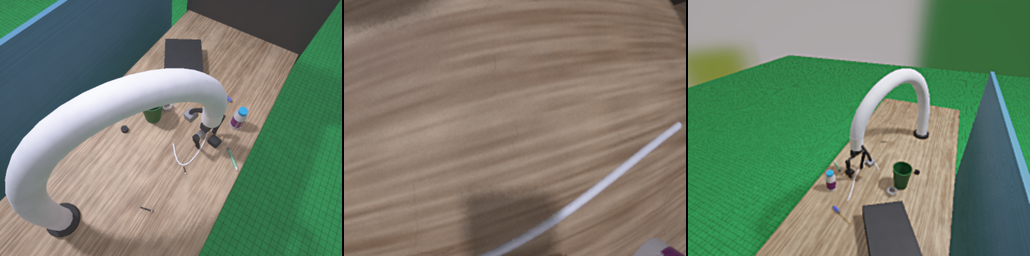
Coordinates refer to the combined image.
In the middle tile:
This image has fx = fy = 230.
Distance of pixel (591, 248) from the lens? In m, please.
It's about 0.114 m away.
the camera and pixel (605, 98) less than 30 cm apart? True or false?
True.
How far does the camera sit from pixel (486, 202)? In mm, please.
Around 92 mm.
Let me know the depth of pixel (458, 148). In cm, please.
It's roughly 8.7 cm from the lens.
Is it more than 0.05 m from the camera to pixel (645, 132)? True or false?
True.
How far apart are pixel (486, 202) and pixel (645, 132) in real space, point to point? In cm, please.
My estimate is 9.8 cm.
